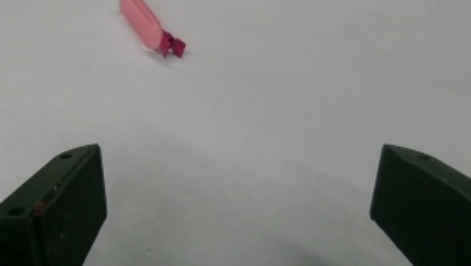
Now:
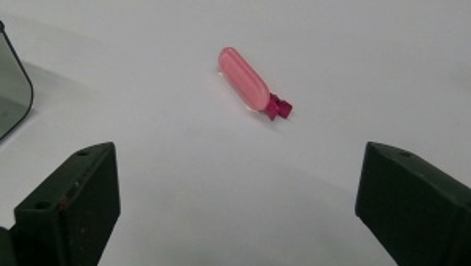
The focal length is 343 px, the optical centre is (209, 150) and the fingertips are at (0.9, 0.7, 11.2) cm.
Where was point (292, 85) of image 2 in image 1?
[192, 29]
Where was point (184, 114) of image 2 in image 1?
[78, 51]
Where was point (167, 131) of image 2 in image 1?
[57, 67]
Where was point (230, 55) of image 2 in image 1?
out of view
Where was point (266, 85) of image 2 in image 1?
[159, 23]
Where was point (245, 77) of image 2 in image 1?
[140, 16]
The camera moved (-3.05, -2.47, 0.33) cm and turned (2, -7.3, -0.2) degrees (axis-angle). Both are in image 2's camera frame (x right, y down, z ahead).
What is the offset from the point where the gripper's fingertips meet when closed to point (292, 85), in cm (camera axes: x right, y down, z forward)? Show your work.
Match in image 1: (192, 29)
Lens distortion: small
Corrected for the turn = (192, 29) rotated by (-2, 7.3, 0.2) degrees = (236, 42)
Parallax in x = 236 - 292 = -56 px
Pixels from centre = 236 - 209 = 27 px
Depth = (focal length * move right - pixels from centre * move ahead) / parallax = (343 * (-3.05) - 27 * 0.33) / (-56) = (-1046.15 - 8.91) / (-56) = -1055.06 / (-56) = 18.8 cm
Right of the camera = (x - centre x) * depth / focal length = (292 - 209) * 18.8 / 343 = 4.5 cm
Down from the camera = (y - centre y) * depth / focal length = (85 - 150) * 18.8 / 343 = -3.6 cm
From the fingertips = (right, down, depth) - fingertips = (4.5, -3.6, 18.8) - (0.9, 0.7, 11.2) = (3.6, -4.3, 7.6) cm
Between the fingers? no
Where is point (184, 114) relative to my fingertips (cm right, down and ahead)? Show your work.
Match in image 1: (78, 51)
Lens distortion: small
Corrected for the turn = (78, 51) rotated by (-2, 7.3, 0.2) degrees = (127, 67)
Parallax in x = 127 - 184 = -57 px
Pixels from centre = 127 - 209 = -82 px
Depth = (focal length * move right - pixels from centre * move ahead) / parallax = (343 * (-3.05) - (-82) * 0.33) / (-57) = (-1046.15 - (-27.06)) / (-57) = -1019.09 / (-57) = 17.9 cm
Right of the camera = (x - centre x) * depth / focal length = (184 - 209) * 17.9 / 343 = -1.3 cm
Down from the camera = (y - centre y) * depth / focal length = (114 - 150) * 17.9 / 343 = -1.9 cm
From the fingertips = (right, down, depth) - fingertips = (-1.3, -1.9, 17.9) - (0.9, 0.7, 11.2) = (-2.2, -2.6, 6.7) cm
Between the fingers? no
